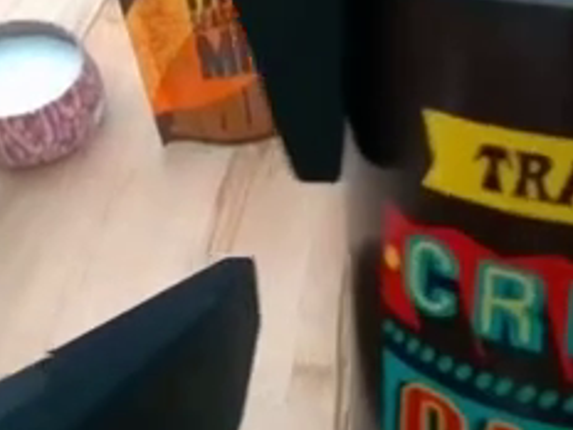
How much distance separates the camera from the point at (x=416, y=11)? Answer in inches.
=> approximately 2.0 inches
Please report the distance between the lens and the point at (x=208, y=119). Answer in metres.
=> approximately 0.349 metres
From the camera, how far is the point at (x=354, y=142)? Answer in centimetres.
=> approximately 6.4 centimetres
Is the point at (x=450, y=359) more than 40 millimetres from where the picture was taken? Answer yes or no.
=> yes
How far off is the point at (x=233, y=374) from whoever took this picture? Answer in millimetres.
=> approximately 100 millimetres
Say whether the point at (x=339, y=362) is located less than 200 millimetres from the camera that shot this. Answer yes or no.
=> no
